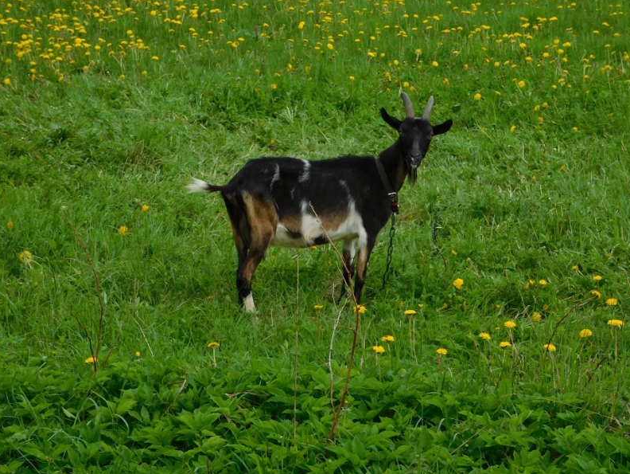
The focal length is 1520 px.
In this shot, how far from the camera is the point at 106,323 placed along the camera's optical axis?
9.80 metres

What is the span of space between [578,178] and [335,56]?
523cm

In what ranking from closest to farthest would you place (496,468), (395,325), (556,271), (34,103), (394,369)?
(496,468), (394,369), (395,325), (556,271), (34,103)

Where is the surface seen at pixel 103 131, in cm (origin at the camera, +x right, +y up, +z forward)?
(-214, 106, 1538)

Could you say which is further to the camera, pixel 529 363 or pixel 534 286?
pixel 534 286

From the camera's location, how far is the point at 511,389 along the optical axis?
7211 millimetres

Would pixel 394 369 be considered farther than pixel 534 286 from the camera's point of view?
No

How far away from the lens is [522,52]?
62.3 ft

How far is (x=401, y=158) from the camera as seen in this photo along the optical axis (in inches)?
469

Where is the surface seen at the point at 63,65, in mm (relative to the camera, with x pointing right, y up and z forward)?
(-2977, 2022, 17939)

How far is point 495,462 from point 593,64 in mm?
12553

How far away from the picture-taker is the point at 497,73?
1800 centimetres

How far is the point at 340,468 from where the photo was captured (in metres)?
6.26

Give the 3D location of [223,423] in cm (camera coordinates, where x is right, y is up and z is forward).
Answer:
(-41, -82, 669)

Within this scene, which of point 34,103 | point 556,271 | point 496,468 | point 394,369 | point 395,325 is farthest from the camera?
point 34,103

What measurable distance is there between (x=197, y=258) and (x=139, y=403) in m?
5.09

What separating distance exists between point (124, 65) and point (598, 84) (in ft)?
18.2

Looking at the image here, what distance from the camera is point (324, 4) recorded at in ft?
73.1

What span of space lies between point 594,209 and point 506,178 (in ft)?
5.32

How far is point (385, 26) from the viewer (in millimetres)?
20610

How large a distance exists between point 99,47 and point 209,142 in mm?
2836

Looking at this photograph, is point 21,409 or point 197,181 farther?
point 197,181

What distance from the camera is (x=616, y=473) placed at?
249 inches
